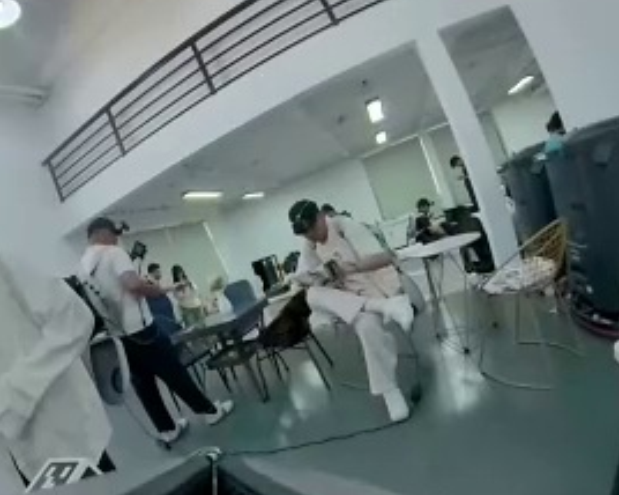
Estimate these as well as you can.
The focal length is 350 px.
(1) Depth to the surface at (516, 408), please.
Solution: 56.2 in
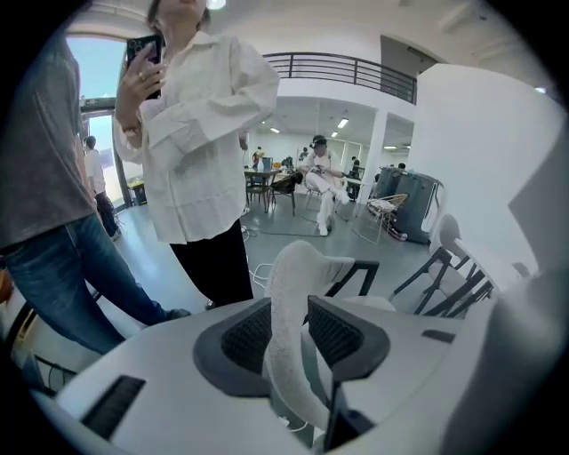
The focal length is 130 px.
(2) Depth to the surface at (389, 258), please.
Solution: 53.9 in
